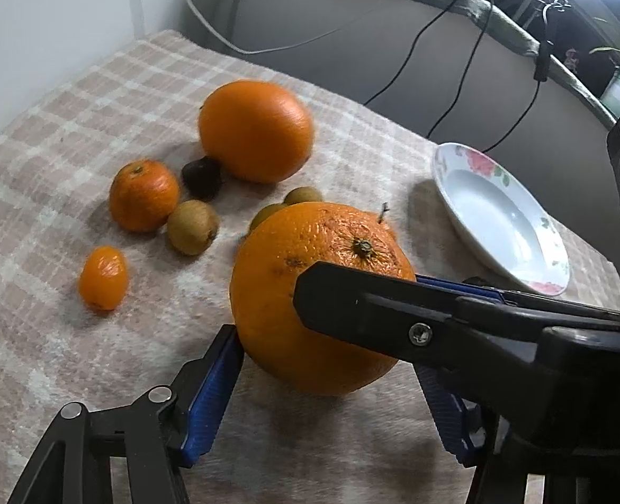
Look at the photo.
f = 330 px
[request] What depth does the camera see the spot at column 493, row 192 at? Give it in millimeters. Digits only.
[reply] 306
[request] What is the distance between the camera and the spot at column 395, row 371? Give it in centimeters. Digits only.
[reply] 16.1
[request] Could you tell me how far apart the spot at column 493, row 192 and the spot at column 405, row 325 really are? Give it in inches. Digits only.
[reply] 12.1
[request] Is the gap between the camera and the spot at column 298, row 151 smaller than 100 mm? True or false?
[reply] False
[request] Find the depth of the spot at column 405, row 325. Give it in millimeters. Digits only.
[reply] 66
